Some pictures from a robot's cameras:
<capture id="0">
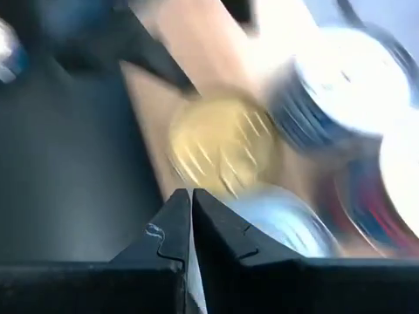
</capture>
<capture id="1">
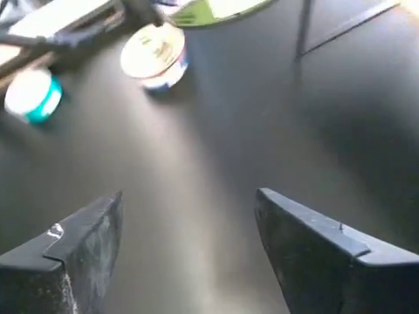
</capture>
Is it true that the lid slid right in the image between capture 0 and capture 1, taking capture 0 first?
No.
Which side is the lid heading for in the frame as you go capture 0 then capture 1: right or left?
Left.
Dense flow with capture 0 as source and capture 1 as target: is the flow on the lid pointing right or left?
Left.
